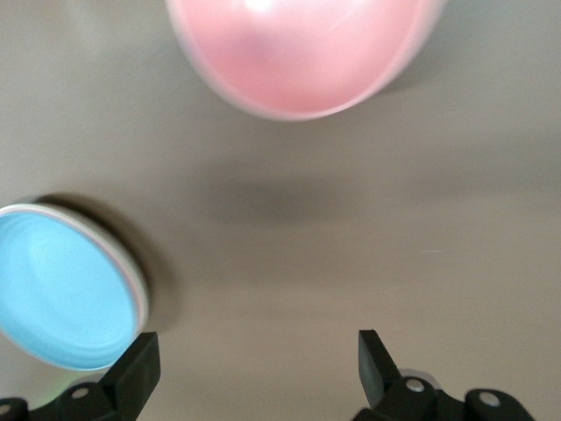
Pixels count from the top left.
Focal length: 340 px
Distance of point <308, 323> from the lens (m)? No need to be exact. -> 0.36
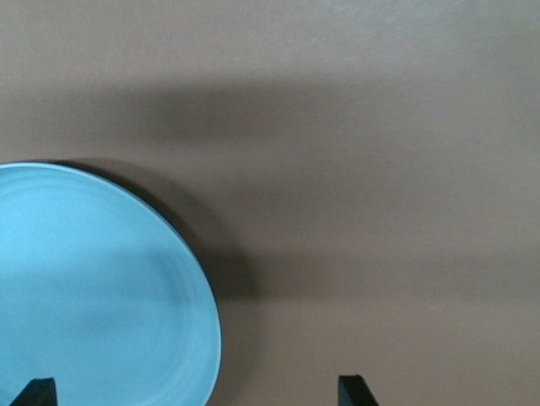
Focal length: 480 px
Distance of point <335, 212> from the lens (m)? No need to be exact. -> 0.27
